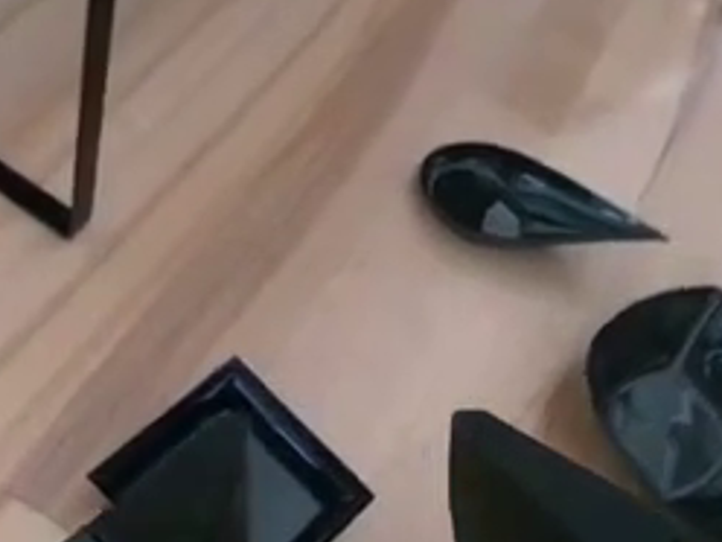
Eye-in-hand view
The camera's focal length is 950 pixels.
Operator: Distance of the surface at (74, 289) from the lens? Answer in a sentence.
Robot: Looking through the camera, the surface at (74, 289) is about 30.9 cm away.
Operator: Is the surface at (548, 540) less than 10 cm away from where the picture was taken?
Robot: yep
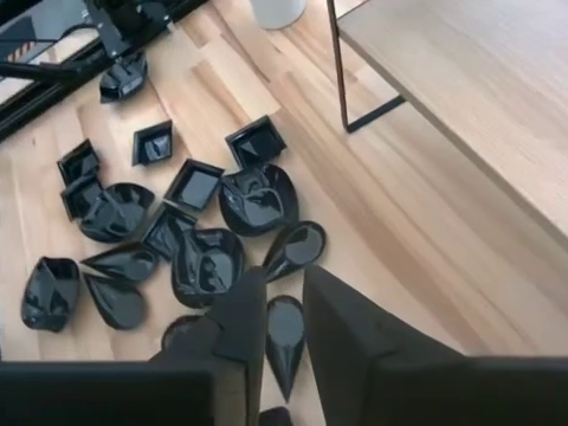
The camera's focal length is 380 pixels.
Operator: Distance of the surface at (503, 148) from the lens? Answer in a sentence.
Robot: Looking through the camera, the surface at (503, 148) is about 24.6 cm away.
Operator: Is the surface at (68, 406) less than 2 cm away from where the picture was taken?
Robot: nope
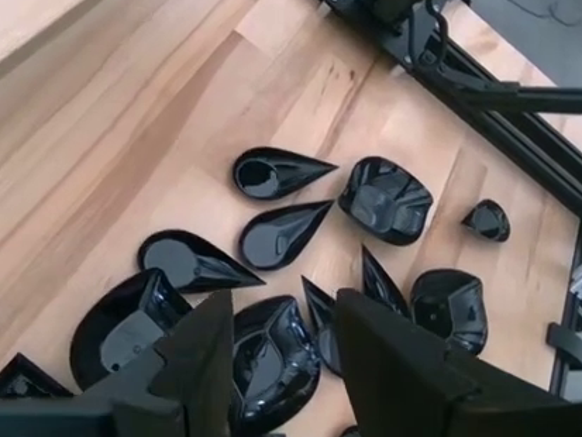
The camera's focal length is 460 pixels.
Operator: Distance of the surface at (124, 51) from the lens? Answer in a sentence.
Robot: Looking through the camera, the surface at (124, 51) is about 38.8 cm away.
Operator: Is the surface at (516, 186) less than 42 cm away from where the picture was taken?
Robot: nope
